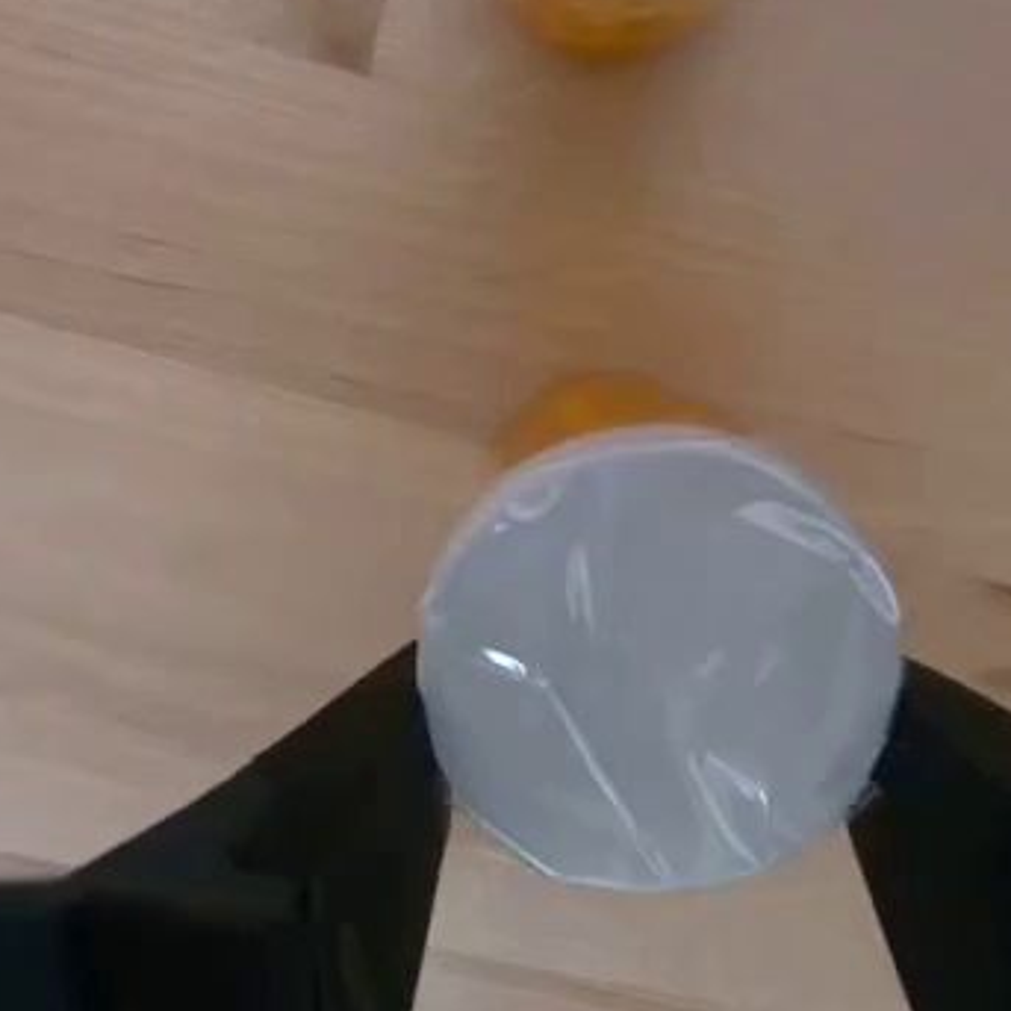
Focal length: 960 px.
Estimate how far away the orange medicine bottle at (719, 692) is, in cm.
8.9
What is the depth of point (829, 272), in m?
0.140
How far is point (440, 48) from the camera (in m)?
0.132
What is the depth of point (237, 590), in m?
0.154
